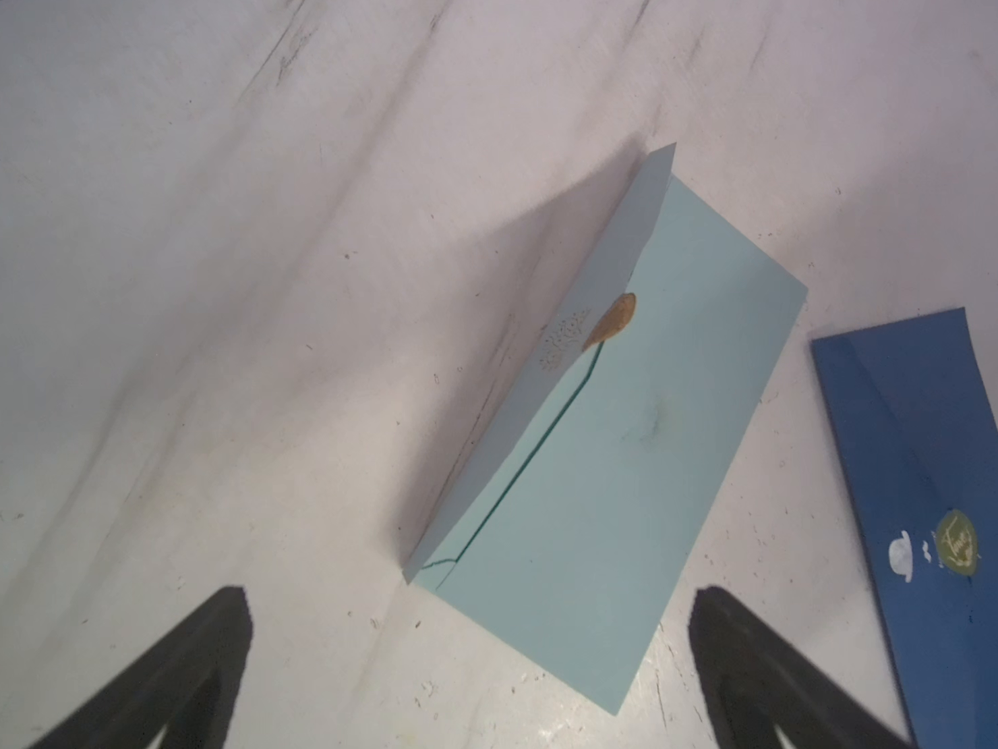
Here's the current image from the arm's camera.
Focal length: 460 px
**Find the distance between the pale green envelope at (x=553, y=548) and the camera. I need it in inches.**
7.9

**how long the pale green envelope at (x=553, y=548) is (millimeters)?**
221

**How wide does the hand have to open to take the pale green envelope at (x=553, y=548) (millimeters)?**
111

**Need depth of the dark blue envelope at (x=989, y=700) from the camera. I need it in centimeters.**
23.1

